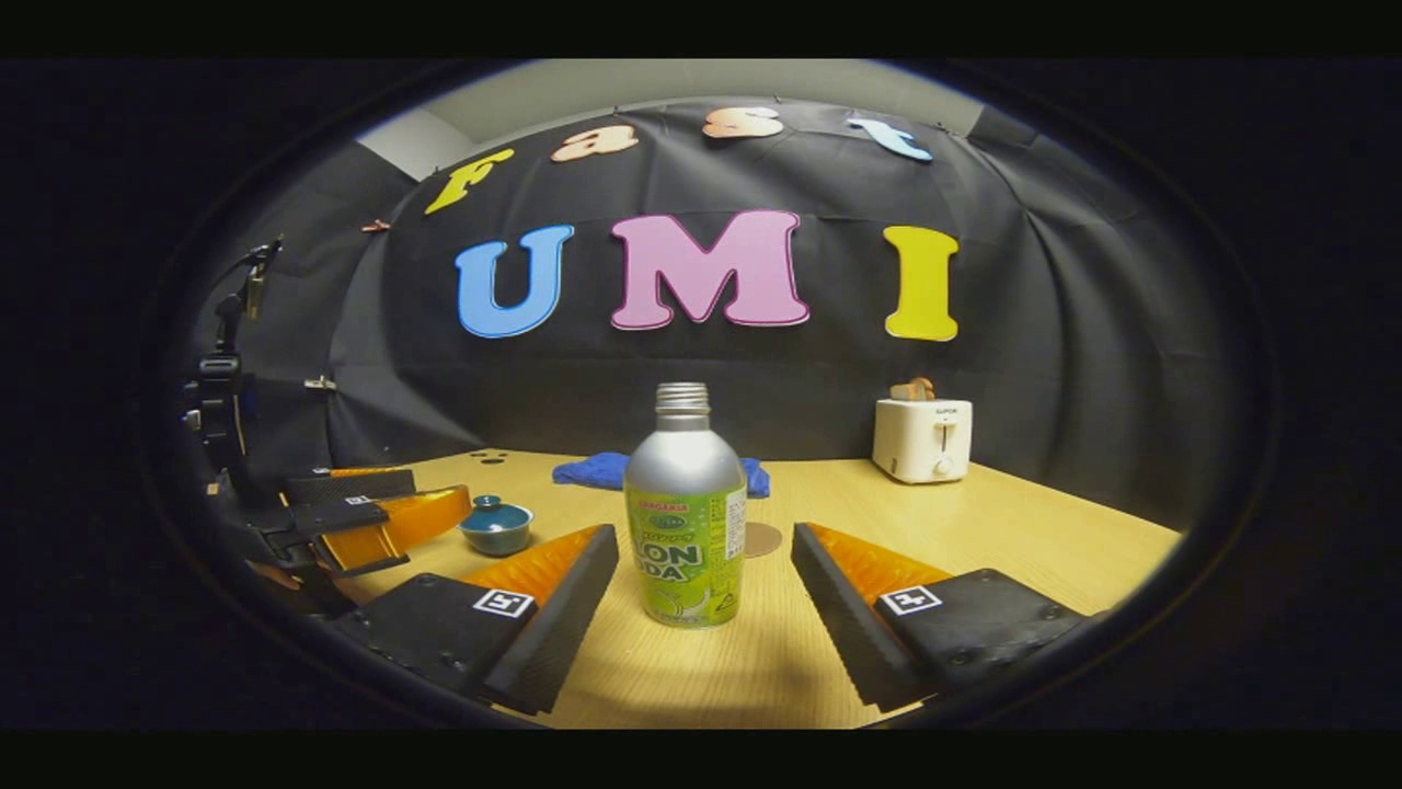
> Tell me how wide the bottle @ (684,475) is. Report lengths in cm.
6.0 centimeters
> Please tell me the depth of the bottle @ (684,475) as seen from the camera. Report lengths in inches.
Roughly 6.2 inches from the viewpoint.
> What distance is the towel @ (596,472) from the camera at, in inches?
Depth: 21.2 inches.
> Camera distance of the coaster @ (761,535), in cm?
Its depth is about 35.4 centimeters.
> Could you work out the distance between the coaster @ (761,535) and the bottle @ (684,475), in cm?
Estimated: 24.3 centimeters.
